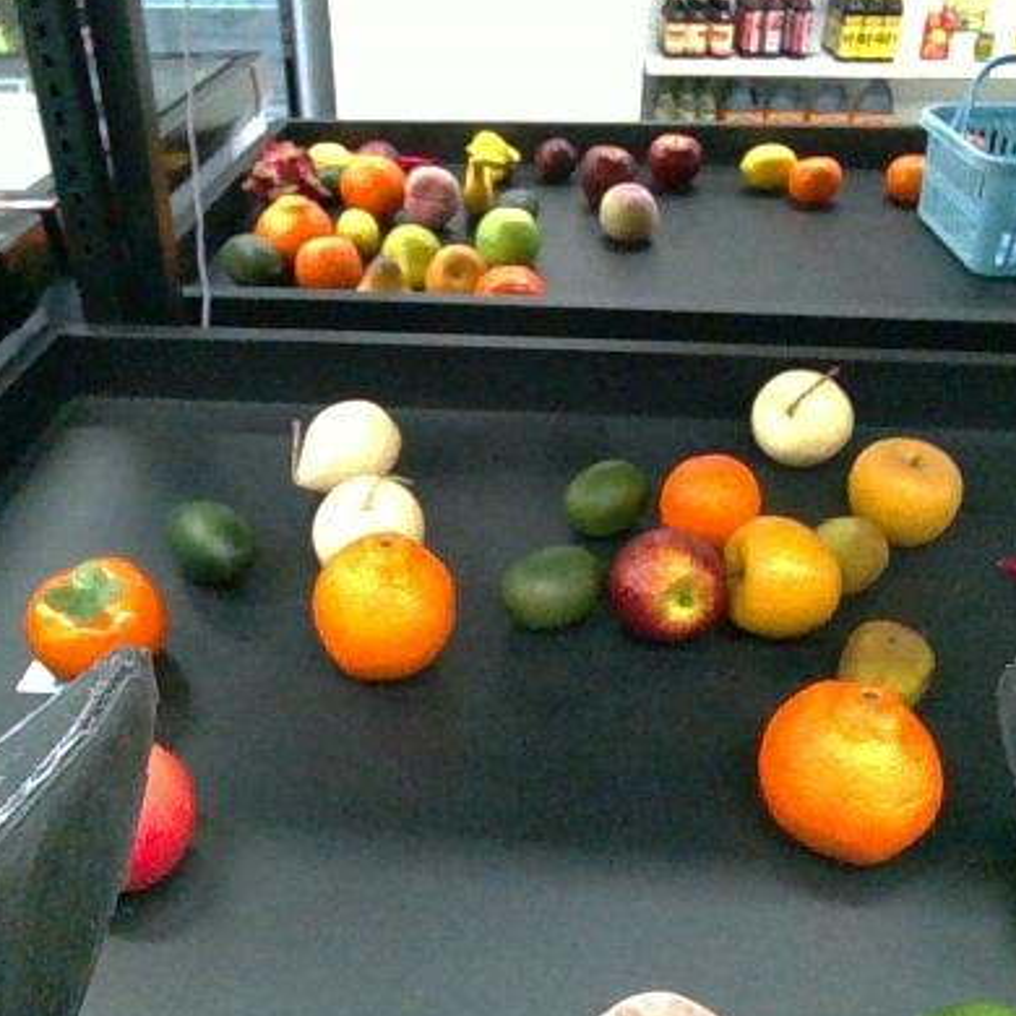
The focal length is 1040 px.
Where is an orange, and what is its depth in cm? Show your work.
Position in the image: (845, 762)
Edges: (759, 772), (941, 772)
Size in the image = 941 - 759 = 182 px
Actual size ≈ 9.6 cm
Distance = focal length × actual size / size in the image = 1040 × 9.6 / 182 = 54.9 cm
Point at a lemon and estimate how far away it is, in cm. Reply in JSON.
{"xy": [764, 168], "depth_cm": 159.1}
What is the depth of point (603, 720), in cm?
67.3
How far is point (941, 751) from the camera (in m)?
0.64
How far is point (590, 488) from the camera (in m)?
0.84
